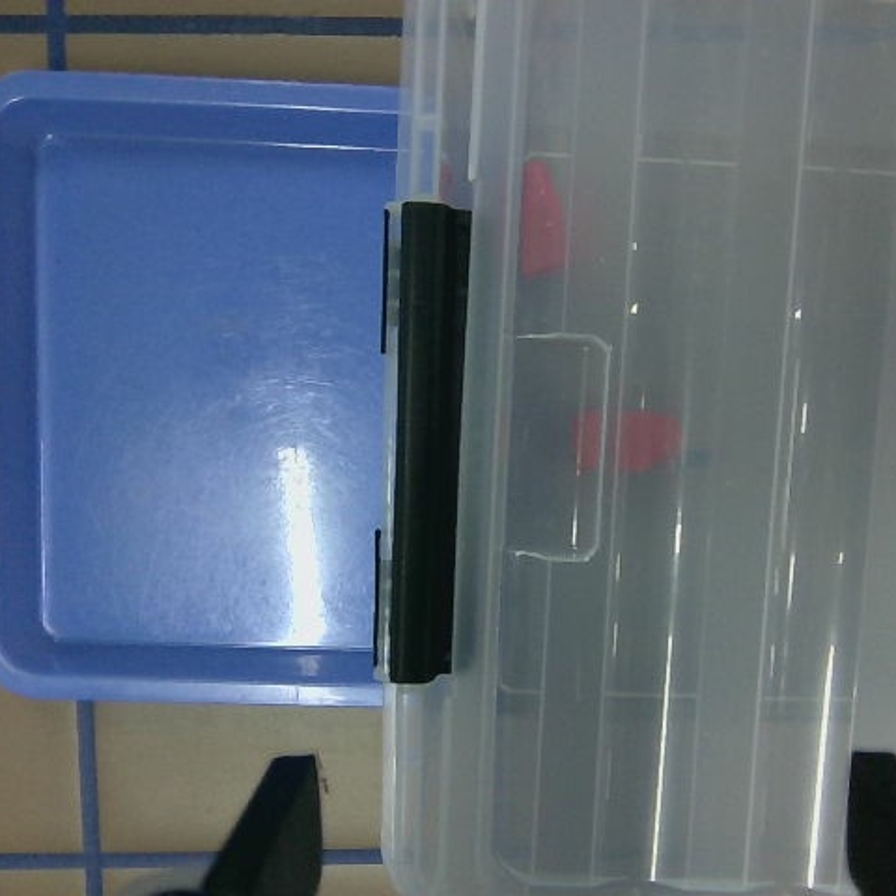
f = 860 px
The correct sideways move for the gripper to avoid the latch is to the right.
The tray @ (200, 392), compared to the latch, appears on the left side in the image.
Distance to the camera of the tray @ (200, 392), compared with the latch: farther.
